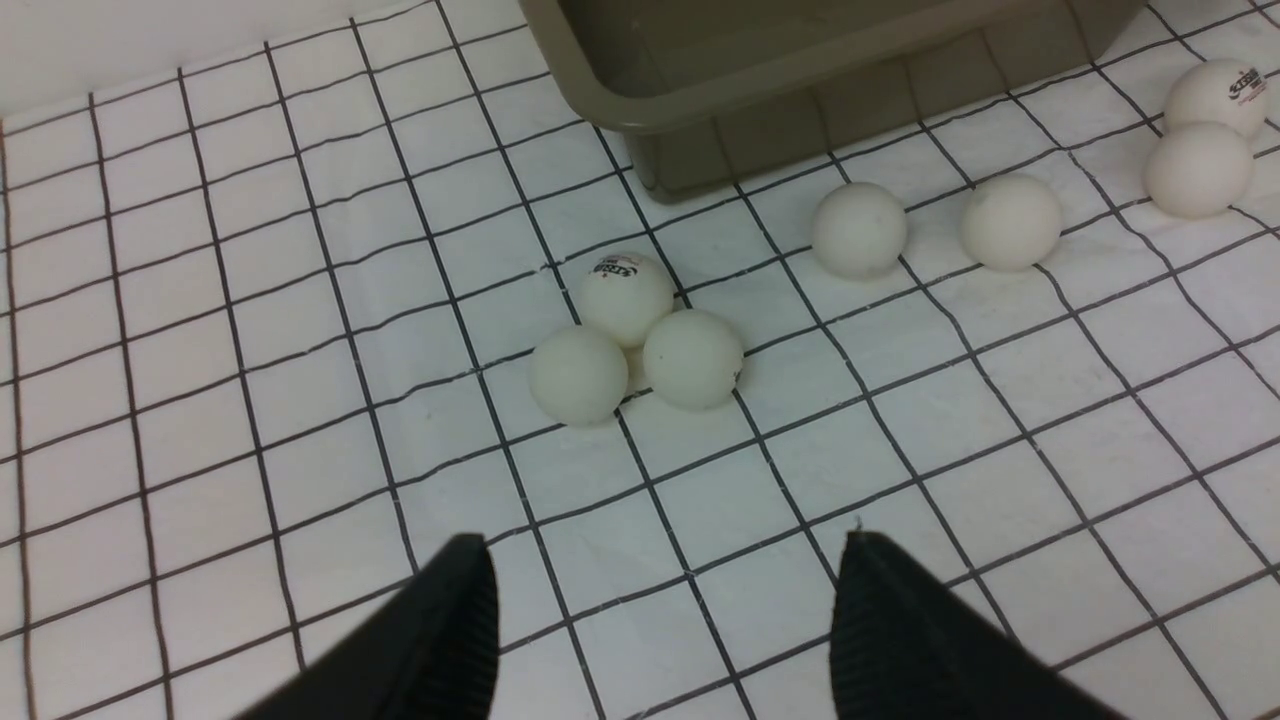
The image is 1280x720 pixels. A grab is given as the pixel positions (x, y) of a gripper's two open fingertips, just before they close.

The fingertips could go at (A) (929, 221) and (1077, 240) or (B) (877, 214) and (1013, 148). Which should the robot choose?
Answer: A

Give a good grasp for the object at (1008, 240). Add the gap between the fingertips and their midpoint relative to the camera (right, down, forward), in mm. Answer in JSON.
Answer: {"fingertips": [[935, 214], [1072, 262]], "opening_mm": 60, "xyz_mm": [155, -58, 392]}

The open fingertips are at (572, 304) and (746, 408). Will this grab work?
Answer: Yes

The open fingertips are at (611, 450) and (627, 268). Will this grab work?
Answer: Yes

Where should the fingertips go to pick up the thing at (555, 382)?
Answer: [[558, 438], [677, 288]]

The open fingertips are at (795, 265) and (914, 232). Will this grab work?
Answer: Yes

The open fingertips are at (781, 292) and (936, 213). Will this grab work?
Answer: Yes

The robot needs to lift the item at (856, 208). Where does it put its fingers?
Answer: [[768, 275], [939, 219]]

